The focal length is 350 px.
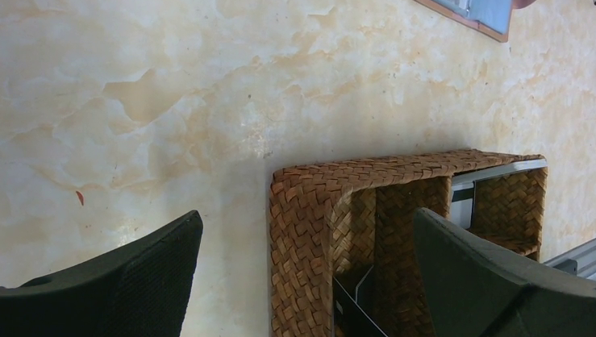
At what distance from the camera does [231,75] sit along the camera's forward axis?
0.240 metres

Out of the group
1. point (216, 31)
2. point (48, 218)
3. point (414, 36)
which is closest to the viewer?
point (48, 218)

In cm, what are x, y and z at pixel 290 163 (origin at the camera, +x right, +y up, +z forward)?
(-0.6, 0.4, 27.3)

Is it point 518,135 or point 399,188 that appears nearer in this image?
point 399,188

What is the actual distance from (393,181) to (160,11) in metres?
0.178

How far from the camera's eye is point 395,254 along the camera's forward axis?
30.5 cm

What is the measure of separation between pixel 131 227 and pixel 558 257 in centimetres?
60.9

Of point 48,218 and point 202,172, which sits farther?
point 202,172

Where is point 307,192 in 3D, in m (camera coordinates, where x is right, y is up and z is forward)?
(0.006, -0.015, 0.224)

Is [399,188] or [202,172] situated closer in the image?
[202,172]

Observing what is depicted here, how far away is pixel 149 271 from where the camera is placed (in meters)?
0.099

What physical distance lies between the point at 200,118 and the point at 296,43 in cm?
9.2

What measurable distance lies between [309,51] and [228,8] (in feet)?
0.220

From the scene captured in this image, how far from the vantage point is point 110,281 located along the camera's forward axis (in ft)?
0.261

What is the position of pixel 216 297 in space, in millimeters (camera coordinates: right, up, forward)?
(-60, -95, 256)

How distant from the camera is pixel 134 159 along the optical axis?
217 mm

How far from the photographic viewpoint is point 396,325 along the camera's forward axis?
1.023ft

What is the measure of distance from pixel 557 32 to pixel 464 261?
50.9cm

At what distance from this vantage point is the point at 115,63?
0.205 metres

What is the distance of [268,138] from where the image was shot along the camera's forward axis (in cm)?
26.1

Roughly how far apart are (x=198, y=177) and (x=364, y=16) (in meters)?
0.188

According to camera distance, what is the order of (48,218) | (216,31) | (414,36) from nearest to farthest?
1. (48,218)
2. (216,31)
3. (414,36)

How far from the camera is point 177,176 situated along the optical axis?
0.757 ft
